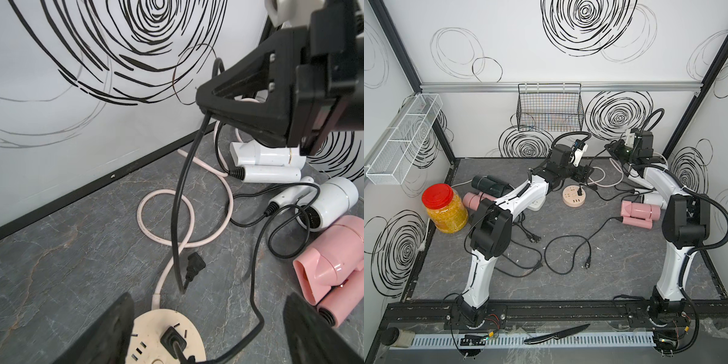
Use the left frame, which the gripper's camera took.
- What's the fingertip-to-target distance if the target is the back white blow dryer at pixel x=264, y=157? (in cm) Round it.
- Approximately 37cm.
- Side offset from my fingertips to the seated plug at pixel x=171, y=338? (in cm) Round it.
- Something like 4cm left.
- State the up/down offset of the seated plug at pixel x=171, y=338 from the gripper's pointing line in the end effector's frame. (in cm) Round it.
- About 16cm down.
